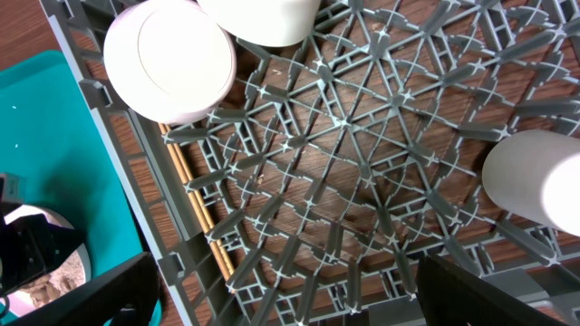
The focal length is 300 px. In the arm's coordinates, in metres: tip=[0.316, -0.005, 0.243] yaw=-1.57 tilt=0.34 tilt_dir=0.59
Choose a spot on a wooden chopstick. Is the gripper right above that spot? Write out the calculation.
Wooden chopstick: pixel (224, 267)
Where the gripper would land: (330, 162)
Gap right in the image ≈ -0.120 m
Gap up in the image ≈ -0.126 m
Image right, in the arm's axes = (cos(yaw), sin(yaw)) = (cos(-1.57), sin(-1.57)) = (0.001, -1.000)
Image up, in the arm's axes = (-sin(yaw), cos(yaw)) = (1.000, 0.001)
Move = gap right * image right + gap up * image up = -0.120 * (0.001, -1.000) + (-0.126) * (1.000, 0.001) = (-0.126, 0.120) m
Target = tip + move = (0.316, -0.005) + (-0.126, 0.120) = (0.190, 0.115) m
Distance to move = sqrt((-0.126)^2 + 0.120^2) = 0.174 m
Lined up (within 0.02 m)? 0.174 >= 0.02, so no
